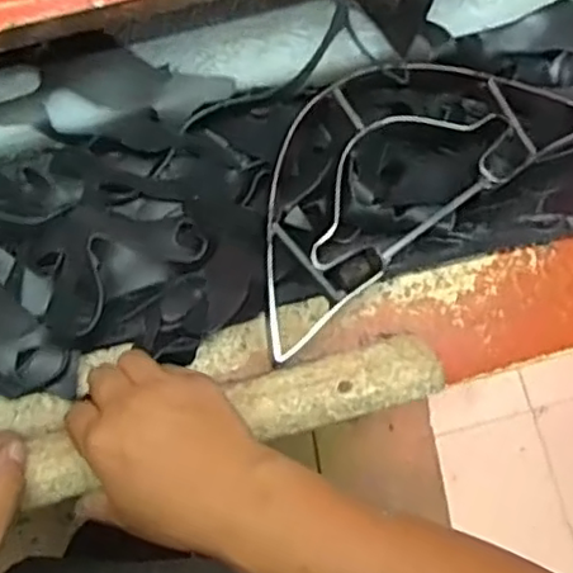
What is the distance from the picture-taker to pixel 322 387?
458 millimetres

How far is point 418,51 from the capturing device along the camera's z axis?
0.51 m

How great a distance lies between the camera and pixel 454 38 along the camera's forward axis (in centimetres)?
52.8

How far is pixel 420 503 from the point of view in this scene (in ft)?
4.55

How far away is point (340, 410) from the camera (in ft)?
1.49

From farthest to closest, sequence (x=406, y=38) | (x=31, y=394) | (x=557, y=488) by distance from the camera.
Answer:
(x=557, y=488) > (x=406, y=38) > (x=31, y=394)

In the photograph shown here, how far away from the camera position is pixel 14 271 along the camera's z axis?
0.46 metres

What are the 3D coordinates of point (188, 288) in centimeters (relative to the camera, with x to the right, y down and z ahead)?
(-6.3, 0.1, 48.5)

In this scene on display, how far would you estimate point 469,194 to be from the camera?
19.70 inches

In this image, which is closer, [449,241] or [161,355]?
[161,355]

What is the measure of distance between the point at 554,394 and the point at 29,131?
1.33m

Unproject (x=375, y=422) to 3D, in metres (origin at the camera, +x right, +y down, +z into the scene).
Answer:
(0.153, 0.237, 1.360)

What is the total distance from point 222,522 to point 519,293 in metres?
0.26

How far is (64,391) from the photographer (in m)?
0.46

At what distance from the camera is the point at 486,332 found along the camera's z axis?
0.51 meters

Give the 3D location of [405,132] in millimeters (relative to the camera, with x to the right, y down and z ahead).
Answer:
(79, -104, 529)

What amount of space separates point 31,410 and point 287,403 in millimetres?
161

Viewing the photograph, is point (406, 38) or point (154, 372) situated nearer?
point (154, 372)

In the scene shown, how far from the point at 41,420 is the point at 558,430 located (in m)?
1.32

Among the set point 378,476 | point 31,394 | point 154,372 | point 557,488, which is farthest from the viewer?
point 557,488

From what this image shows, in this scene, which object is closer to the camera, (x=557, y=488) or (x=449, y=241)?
(x=449, y=241)

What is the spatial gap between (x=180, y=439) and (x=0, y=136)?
24.2cm

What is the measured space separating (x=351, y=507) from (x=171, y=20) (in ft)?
1.08
